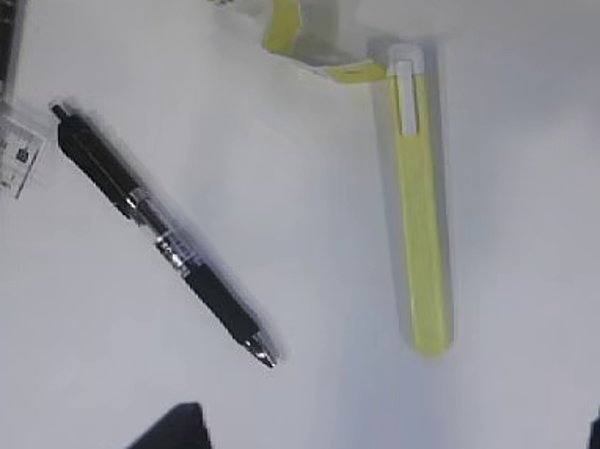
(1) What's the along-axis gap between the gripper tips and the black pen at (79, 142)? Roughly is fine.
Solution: 230 mm.
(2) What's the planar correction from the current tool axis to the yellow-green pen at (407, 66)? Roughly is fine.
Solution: 9 mm right, 16 mm up.
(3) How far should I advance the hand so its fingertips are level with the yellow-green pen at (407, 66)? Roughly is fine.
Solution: 212 mm.
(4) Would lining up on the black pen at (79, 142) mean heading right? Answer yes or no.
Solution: No.
